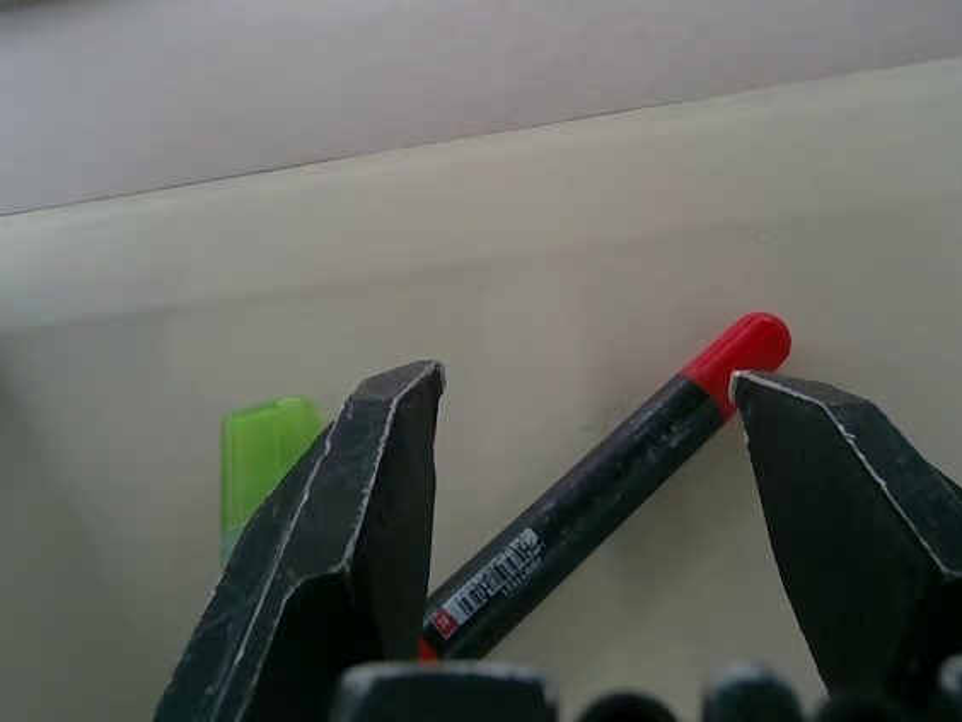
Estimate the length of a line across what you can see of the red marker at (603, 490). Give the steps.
Actual size ≈ 1.8 cm
Opposite edges: (576, 462), (628, 516)
Size in pixels = √((628 - 576)² + (516 - 462)²) = 75 px
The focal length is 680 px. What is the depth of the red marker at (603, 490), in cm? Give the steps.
Distance = focal length · actual size / size in pixels = 680 · 1.8 / 75 = 16.3 cm
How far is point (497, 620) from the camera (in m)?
0.153
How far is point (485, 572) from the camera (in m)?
0.157
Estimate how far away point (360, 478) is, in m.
0.066
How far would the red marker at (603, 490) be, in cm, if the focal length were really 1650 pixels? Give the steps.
Distance = focal length · actual size / size in pixels = 1650 · 1.8 / 75 = 39.6 cm
